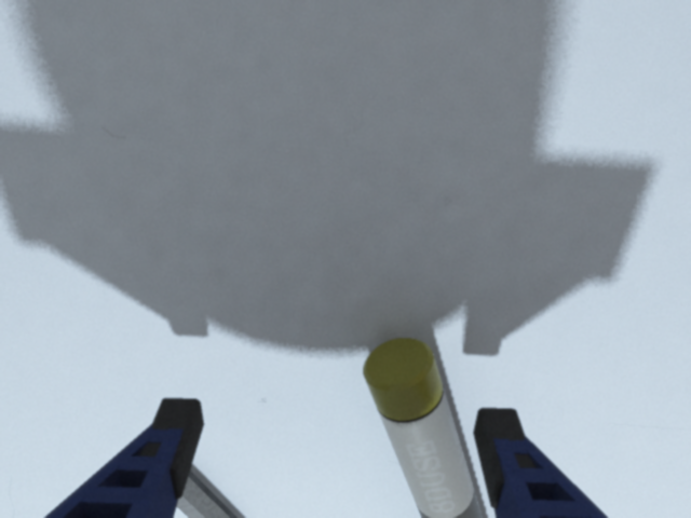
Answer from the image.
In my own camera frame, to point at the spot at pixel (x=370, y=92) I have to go up.
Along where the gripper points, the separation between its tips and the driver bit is 14 mm.
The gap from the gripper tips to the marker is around 19 mm.
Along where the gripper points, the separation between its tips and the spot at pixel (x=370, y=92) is 15 mm.
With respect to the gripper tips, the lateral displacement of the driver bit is 41 mm left.
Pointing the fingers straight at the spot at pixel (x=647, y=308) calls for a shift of 69 mm right and 20 mm up.
